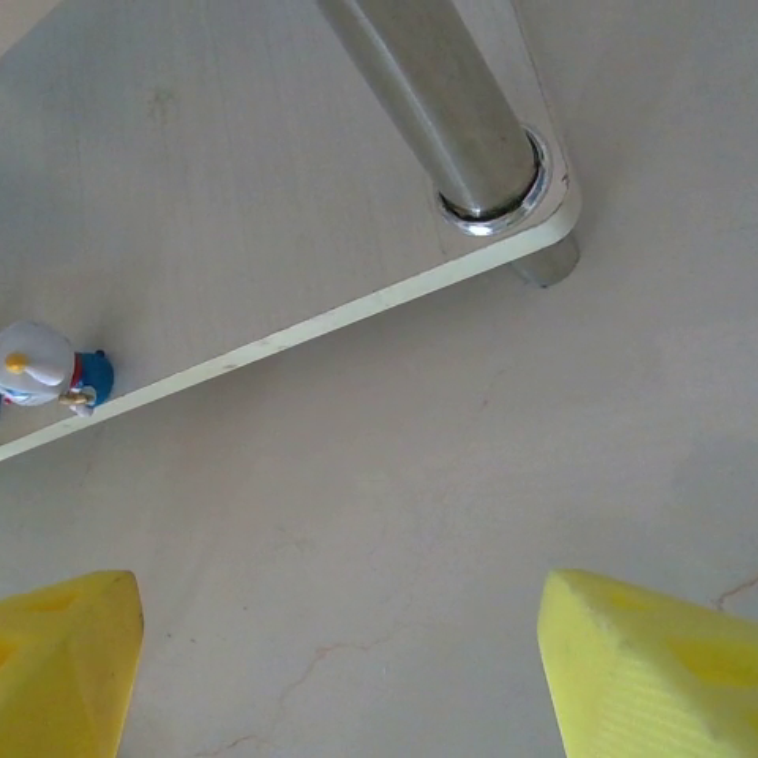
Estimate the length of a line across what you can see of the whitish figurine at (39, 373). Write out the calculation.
Physical size ≈ 2.6 cm
Opposite edges: (34, 405), (47, 327)
Size in pixels = √((47 − 34)² + (405 − 327)²) = 79 px
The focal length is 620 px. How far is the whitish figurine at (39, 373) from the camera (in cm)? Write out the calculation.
Depth = focal length × physical size ÷ size in pixels = 620 × 2.6 ÷ 79 = 20.4 cm
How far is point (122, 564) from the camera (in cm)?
30.7
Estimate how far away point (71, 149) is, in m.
0.266
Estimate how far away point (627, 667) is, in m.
0.067
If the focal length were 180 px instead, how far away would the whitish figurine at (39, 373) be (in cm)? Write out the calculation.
Depth = focal length × physical size ÷ size in pixels = 180 × 2.6 ÷ 79 = 5.9 cm
